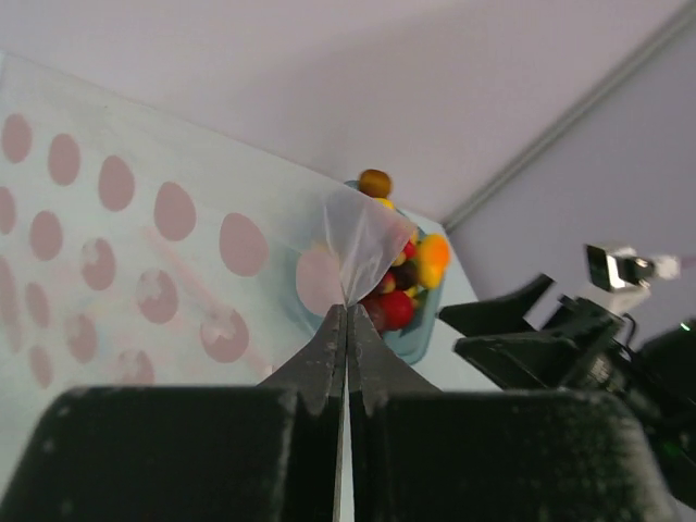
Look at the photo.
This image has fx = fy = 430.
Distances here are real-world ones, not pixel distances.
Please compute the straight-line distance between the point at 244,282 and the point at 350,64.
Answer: 0.395 meters
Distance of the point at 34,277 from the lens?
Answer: 0.414 meters
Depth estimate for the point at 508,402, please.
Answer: 0.034 meters
